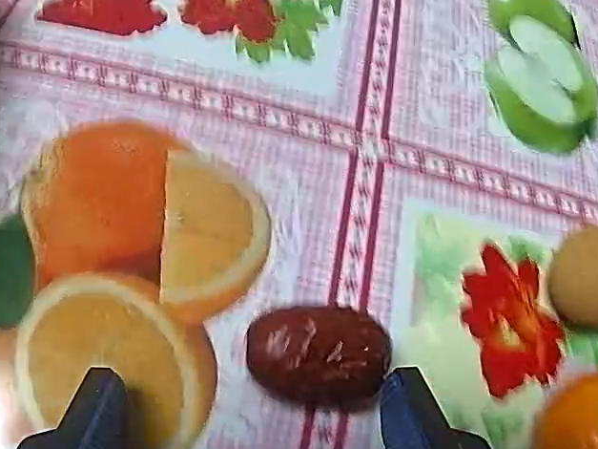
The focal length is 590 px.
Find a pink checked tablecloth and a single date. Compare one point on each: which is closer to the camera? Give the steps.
Pink checked tablecloth: pixel (340, 138), depth: about 16.2 cm
Single date: pixel (318, 355), depth: about 11.9 cm
Compare the depths: 11.9 < 16.2
Closer to the camera: single date
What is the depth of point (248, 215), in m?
0.148
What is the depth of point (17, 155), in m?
0.146
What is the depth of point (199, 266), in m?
0.140
